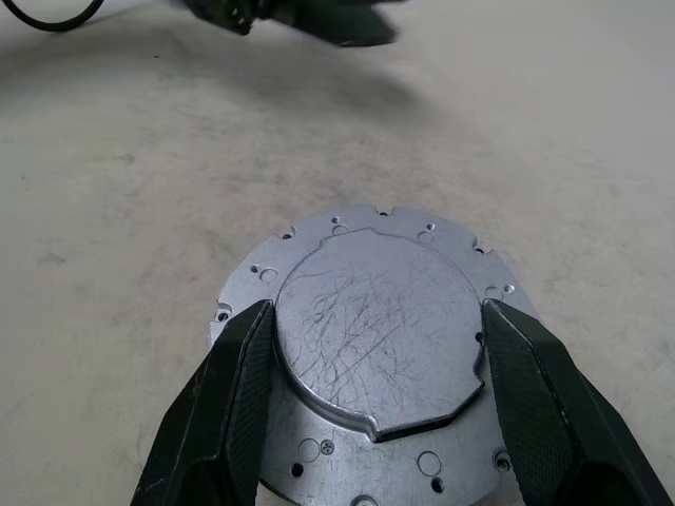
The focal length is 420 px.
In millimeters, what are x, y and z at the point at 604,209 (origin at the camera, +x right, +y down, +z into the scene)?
(107, -17, 161)

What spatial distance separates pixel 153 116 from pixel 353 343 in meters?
0.147

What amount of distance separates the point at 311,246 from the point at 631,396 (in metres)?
0.099

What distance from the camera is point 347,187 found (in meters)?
0.164

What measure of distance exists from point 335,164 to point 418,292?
82 millimetres

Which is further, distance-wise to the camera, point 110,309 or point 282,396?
point 110,309

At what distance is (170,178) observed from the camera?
16.1cm

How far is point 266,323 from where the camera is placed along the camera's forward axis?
0.320 feet

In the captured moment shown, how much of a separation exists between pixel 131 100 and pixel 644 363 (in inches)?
8.82

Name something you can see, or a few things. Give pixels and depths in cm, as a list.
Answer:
- dull grey lid (369,316): 10.3 cm
- motor housing (251,286): 11.2 cm

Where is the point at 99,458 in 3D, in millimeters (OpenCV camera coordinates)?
(-56, 50, 99)

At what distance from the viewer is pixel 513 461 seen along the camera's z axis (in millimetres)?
81

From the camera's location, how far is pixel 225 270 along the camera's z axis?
13.5 centimetres

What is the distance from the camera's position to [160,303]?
12.7 cm

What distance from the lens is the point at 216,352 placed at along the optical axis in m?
0.081

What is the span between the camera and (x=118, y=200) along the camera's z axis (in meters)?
0.153

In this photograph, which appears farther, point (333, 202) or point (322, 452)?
point (333, 202)

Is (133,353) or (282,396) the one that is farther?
(133,353)
